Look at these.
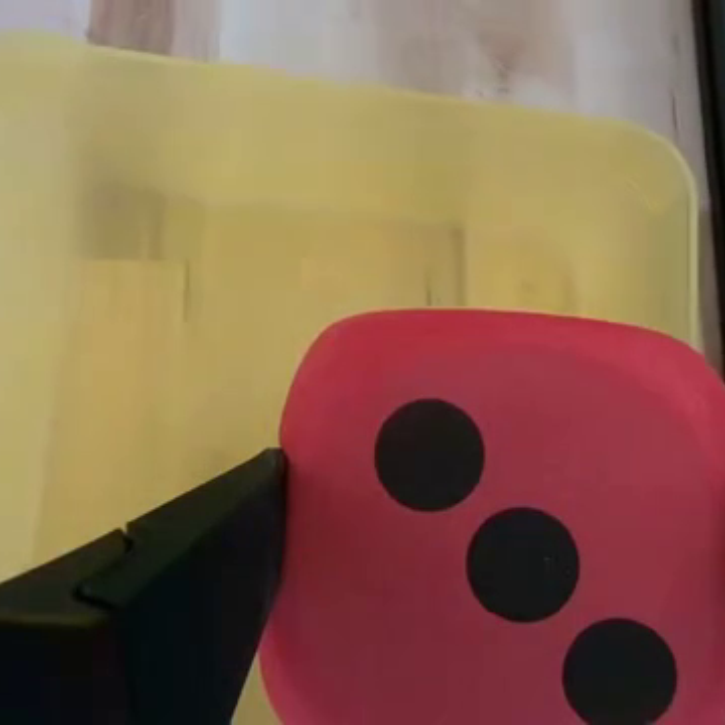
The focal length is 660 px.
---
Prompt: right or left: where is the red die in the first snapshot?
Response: right

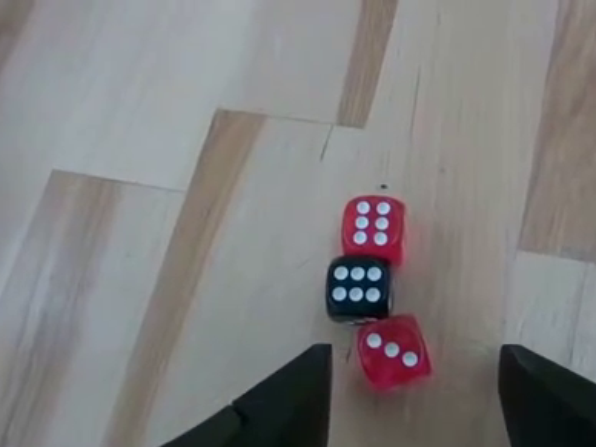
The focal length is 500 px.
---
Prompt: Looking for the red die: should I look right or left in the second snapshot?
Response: right

